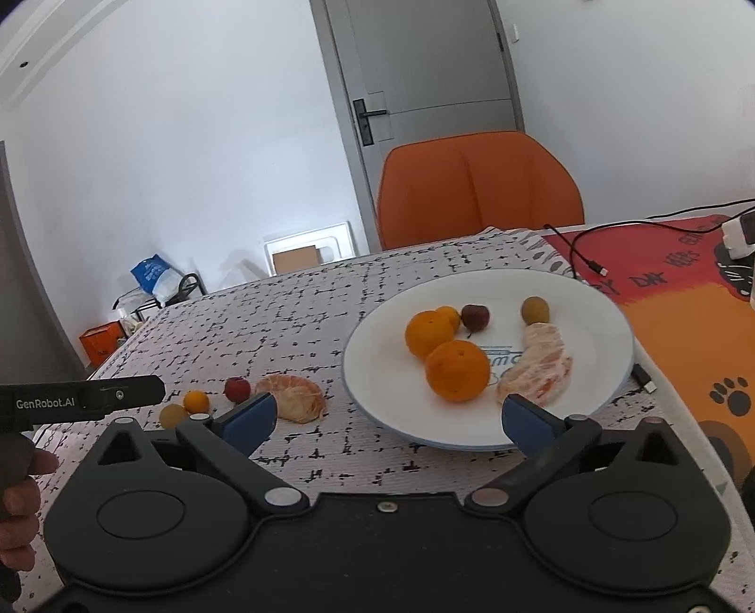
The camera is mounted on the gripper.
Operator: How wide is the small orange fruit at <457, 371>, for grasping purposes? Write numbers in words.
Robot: Four centimetres
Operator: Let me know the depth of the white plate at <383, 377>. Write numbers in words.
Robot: Twenty-five centimetres
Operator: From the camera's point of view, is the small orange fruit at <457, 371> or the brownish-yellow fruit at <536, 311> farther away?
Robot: The brownish-yellow fruit
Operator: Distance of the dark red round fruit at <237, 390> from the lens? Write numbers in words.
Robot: Twenty-eight centimetres
